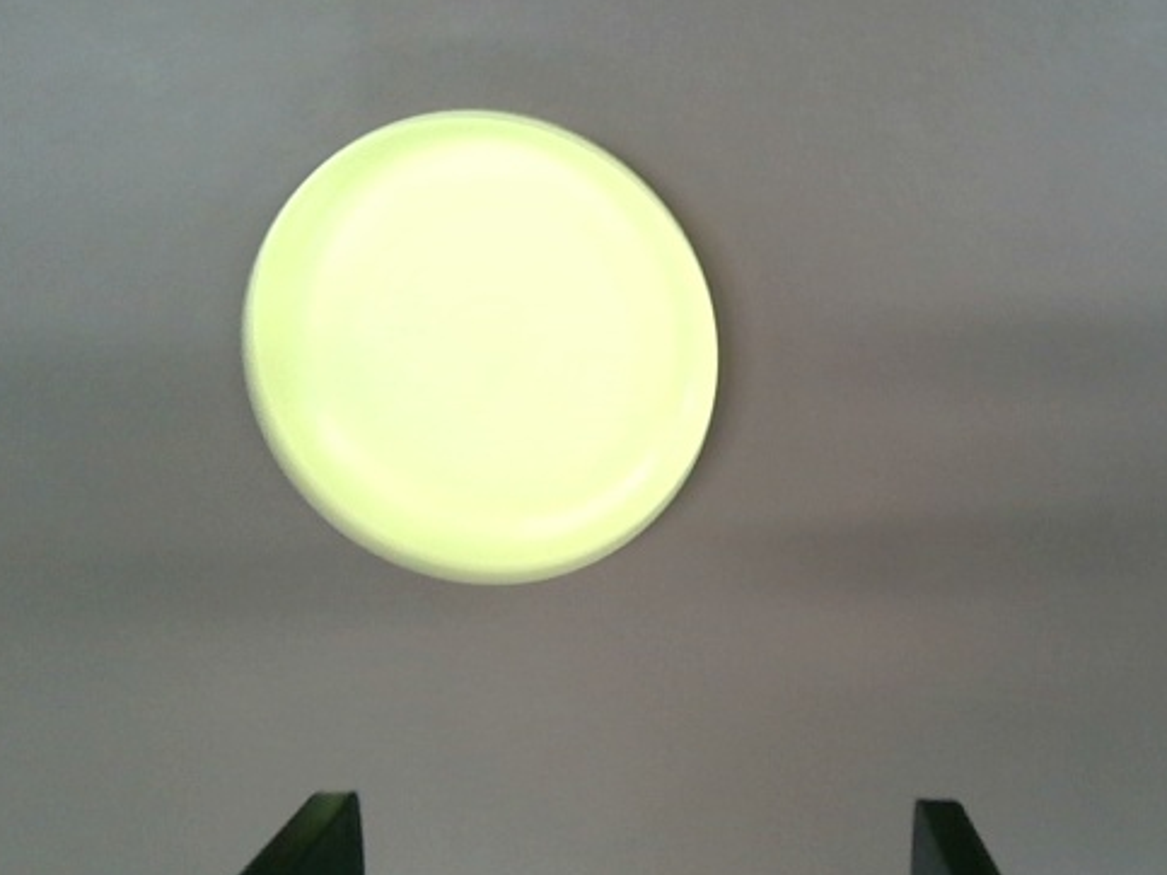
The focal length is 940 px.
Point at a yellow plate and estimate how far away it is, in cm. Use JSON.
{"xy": [479, 339], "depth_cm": 38.2}
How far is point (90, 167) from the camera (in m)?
0.360
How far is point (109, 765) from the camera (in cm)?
44.3
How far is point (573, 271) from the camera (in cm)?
37.4
